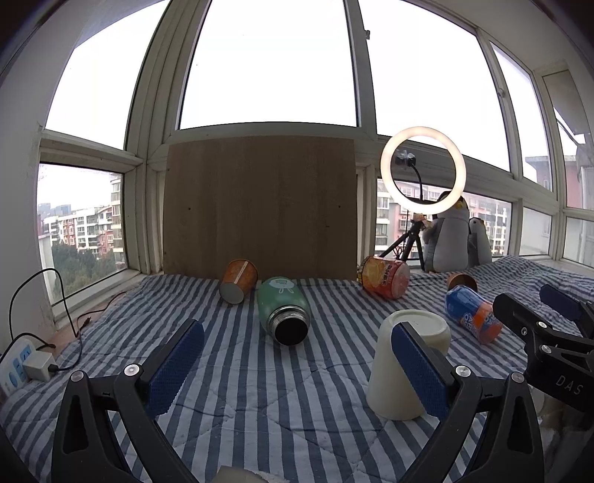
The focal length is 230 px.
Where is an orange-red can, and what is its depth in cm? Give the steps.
Pixel: (240, 277)
Edge pixels: (224, 275), (252, 287)
Span in pixels = √((252 - 224)² + (287 - 275)²) = 30 px
Actual span ≈ 6.2 cm
Depth = focal length × actual span / span in pixels = 230 × 6.2 / 30 = 47.5 cm
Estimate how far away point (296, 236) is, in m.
0.59
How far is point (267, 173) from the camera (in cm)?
57.4
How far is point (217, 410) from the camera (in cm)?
17.4
